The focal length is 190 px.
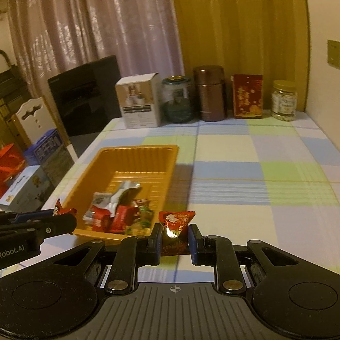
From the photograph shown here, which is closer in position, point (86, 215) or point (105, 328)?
point (105, 328)

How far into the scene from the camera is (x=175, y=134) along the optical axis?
65.3cm

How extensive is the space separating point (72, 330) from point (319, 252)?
370 millimetres

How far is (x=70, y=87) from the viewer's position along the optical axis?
856mm

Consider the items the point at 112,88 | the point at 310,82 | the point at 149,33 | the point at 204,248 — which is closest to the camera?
the point at 204,248

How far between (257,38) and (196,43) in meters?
0.23

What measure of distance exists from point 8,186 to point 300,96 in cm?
157.4

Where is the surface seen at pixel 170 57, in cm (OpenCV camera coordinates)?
(-0.3, -88.7, 136.7)

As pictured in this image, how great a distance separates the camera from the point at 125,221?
35.5 centimetres

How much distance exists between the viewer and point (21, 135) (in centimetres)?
111.9

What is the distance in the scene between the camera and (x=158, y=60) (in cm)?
141.9

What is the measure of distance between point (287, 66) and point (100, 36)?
1476 mm

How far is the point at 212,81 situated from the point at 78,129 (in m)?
0.77

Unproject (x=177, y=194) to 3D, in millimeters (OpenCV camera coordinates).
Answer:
(16, 52, 430)

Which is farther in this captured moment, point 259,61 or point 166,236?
point 259,61

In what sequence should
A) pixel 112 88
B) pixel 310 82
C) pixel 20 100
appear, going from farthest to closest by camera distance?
1. pixel 20 100
2. pixel 112 88
3. pixel 310 82

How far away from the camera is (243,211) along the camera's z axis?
1.170 feet

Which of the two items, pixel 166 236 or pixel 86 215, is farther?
pixel 86 215

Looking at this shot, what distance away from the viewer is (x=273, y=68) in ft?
1.99

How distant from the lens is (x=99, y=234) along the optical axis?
0.944 ft

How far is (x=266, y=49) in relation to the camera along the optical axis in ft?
1.86

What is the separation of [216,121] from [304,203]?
1.429ft

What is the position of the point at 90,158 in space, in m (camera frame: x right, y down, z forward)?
(-0.261, -0.041, 0.612)
